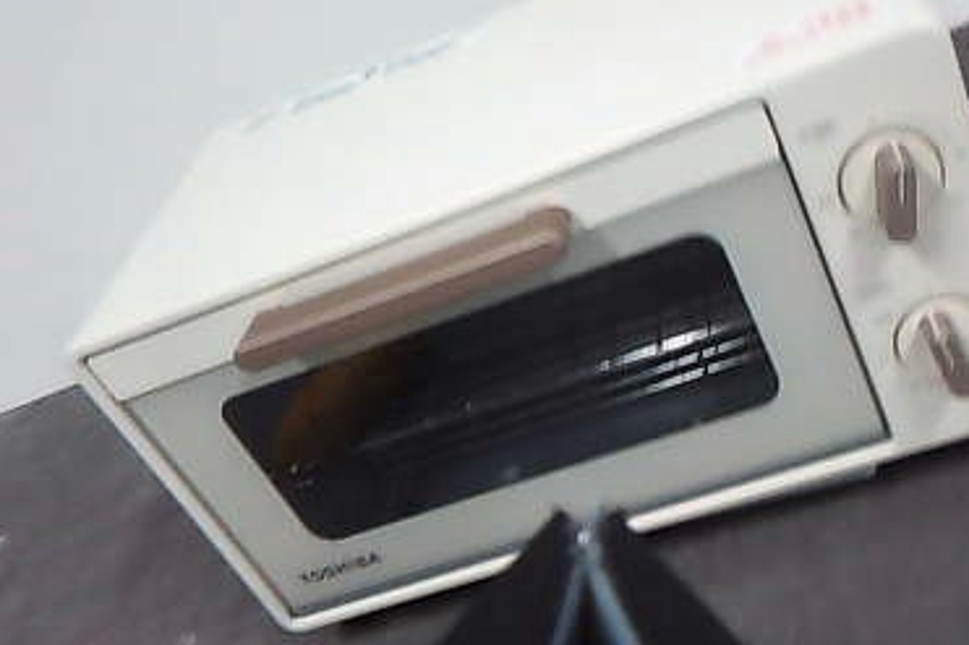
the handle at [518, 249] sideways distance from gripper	1.0 in to the left.
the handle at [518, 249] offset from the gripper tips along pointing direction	10.9 in.
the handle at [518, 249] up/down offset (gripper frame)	2.2 in down.
